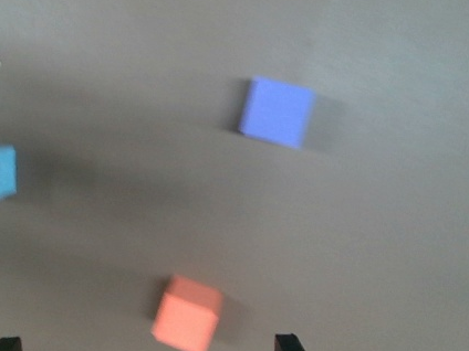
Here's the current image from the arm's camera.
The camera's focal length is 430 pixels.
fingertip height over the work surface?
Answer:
36.8 centimeters
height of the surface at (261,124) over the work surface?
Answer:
5.7 centimeters
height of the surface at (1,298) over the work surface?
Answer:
0.0 centimeters
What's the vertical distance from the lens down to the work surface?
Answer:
50.8 centimeters
